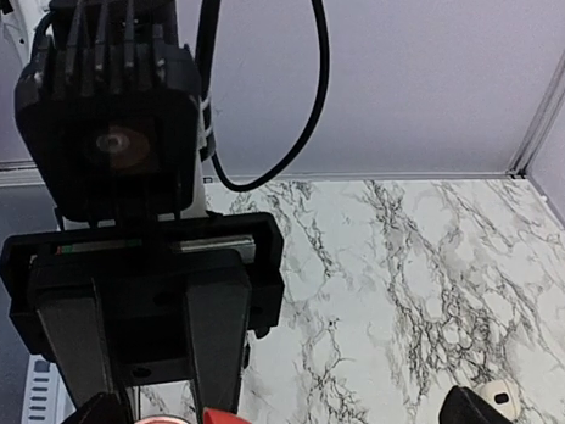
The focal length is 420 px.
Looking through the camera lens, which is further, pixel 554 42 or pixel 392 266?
pixel 554 42

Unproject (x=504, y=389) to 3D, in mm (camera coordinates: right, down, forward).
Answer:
(251, 200, 400)

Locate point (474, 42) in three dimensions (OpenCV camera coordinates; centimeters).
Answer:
(31.2, -27.5, 59.6)

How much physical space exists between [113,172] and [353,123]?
24.58 inches

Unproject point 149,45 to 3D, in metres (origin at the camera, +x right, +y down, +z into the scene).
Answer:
(-0.023, -0.029, 0.067)

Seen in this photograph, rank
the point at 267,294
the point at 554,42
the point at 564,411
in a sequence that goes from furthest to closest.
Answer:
1. the point at 554,42
2. the point at 564,411
3. the point at 267,294

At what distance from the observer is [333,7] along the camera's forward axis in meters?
0.530

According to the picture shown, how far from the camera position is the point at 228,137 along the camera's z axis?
2.123ft

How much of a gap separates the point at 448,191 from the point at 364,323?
318 mm

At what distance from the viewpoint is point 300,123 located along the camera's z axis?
2.143ft

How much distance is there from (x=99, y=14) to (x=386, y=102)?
0.636 meters

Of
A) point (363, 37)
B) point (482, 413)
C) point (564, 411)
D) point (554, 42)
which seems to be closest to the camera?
point (482, 413)

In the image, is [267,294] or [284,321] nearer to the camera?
[267,294]

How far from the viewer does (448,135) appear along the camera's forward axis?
72.6cm

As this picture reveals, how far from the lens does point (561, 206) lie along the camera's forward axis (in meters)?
0.694

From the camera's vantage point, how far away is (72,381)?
0.098 meters

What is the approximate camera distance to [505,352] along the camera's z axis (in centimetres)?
46.0

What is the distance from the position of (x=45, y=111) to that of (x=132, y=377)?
0.395 ft

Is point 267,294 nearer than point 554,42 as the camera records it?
Yes

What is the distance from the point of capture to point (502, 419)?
7.5cm

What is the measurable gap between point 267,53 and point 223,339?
0.518 metres

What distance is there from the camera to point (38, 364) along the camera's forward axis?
15.06 inches

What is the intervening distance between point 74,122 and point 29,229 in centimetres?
54.8
